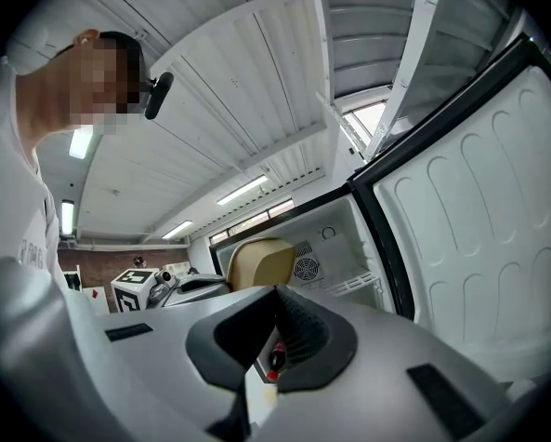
Operator: Depth estimate for the container at <260, 261>, please.
Robot: About 0.20 m.
Operator: What's the z-distance of pixel <247, 94> from the camera?
Robot: About 1.24 m.
Operator: Quick sanity check: pixel <366, 132> more than 2.3 m out from the camera? Answer yes or no.
Robot: Yes.
Operator: what depth is pixel <149, 259> at
Robot: About 3.26 m.
Operator: Depth to pixel <288, 188>, please.
Robot: About 3.87 m.
Operator: In this picture, how far from the camera is pixel <213, 206>?
Robot: About 3.21 m.
Operator: Need depth of pixel <187, 177> from the camera.
Robot: About 2.16 m.
Operator: Estimate how far from the lens pixel <216, 156> is.
Robot: About 2.01 m.
